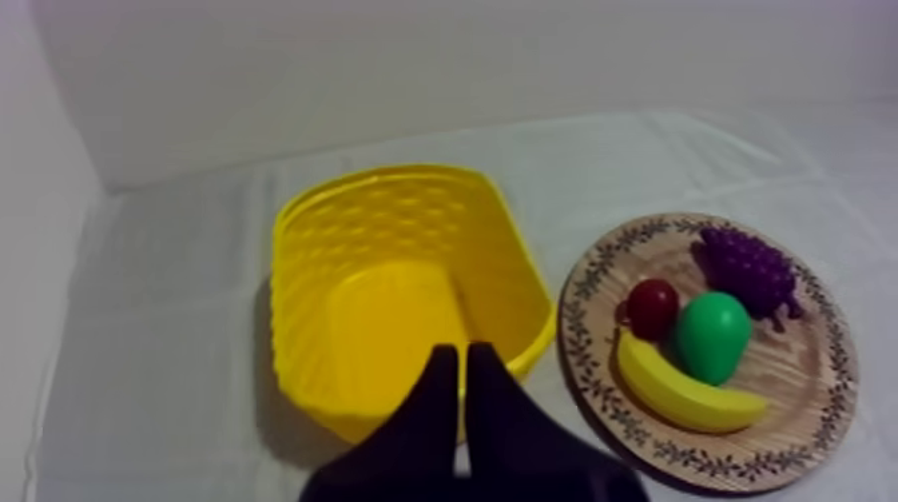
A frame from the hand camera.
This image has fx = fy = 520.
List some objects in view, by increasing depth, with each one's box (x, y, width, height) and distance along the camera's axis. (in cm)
- yellow banana: [617, 327, 150, 106], 36.8 cm
- green mango: [675, 292, 77, 94], 39.2 cm
- brown decorated plate: [559, 214, 299, 279], 40.9 cm
- red cherry: [627, 279, 53, 63], 43.0 cm
- purple grape bunch: [700, 227, 103, 104], 45.6 cm
- yellow plastic basket: [271, 166, 284, 277], 51.3 cm

